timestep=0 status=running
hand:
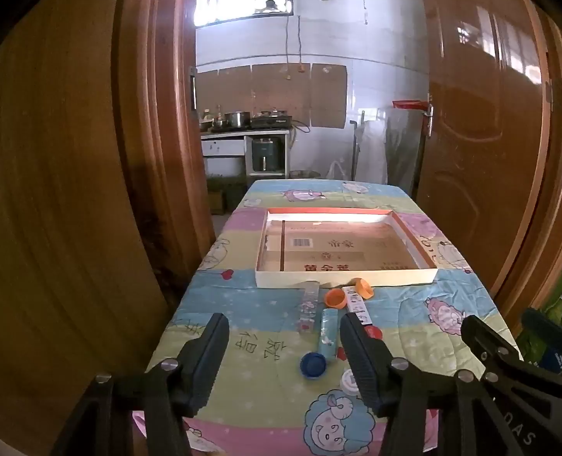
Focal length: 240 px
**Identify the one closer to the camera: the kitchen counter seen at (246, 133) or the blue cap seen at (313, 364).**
blue cap

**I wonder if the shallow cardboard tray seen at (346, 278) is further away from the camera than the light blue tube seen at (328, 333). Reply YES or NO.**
YES

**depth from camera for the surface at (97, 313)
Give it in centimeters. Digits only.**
18.1

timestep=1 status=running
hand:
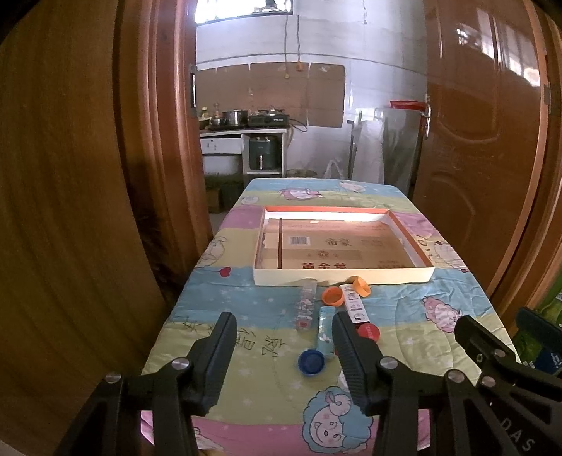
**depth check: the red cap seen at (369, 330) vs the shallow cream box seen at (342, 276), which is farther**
shallow cream box

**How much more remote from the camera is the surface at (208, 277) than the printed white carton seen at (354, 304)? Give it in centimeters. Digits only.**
6.3

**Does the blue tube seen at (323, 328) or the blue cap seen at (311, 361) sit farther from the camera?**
blue tube

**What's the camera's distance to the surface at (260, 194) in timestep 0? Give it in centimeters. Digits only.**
72.0

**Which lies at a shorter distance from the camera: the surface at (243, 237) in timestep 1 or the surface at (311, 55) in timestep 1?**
surface at (243, 237) in timestep 1

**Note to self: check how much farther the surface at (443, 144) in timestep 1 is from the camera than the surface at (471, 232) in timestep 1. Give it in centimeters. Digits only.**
20.6

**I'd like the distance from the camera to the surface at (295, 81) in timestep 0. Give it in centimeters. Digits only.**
196.0

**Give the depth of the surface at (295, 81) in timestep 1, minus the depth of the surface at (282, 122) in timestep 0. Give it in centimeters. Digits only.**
26.1

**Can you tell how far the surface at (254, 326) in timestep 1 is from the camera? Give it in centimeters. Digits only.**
28.3

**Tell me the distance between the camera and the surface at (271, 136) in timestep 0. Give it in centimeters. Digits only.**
187.3

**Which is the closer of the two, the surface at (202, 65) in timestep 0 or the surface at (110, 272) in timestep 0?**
surface at (110, 272) in timestep 0

